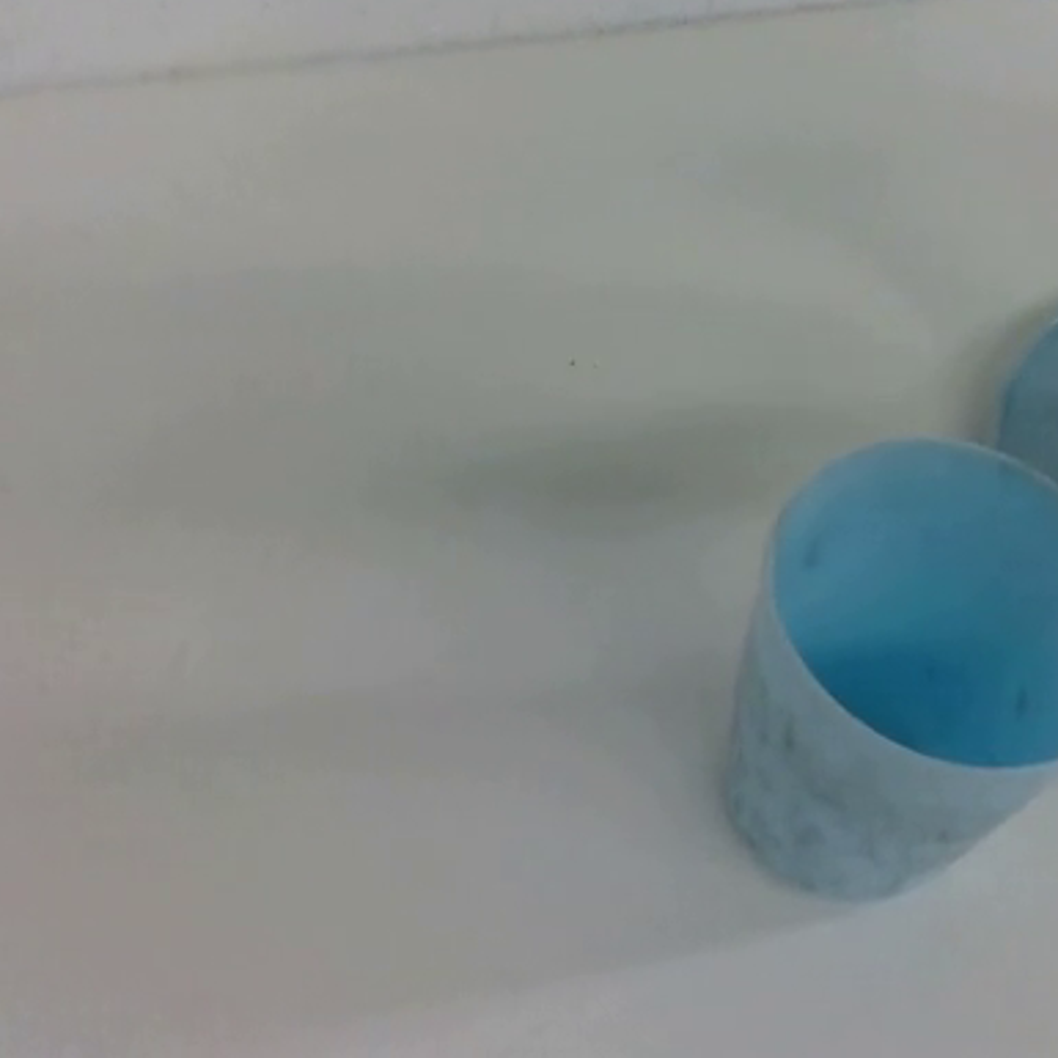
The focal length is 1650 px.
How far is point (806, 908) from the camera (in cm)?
38.7
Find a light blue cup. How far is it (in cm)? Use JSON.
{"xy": [946, 644], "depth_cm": 38.4}
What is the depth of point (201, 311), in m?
0.478
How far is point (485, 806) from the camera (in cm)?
39.1
